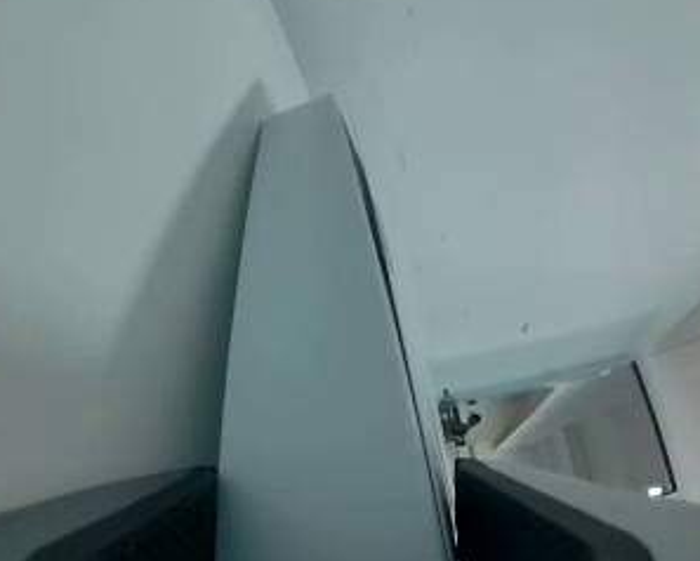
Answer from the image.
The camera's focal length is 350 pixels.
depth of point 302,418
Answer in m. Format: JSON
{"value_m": 0.094}
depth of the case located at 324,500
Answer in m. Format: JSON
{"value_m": 0.079}
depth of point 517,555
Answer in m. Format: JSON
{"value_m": 0.056}
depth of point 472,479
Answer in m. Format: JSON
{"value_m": 0.071}
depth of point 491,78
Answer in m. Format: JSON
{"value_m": 0.555}
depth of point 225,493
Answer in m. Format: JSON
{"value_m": 0.083}
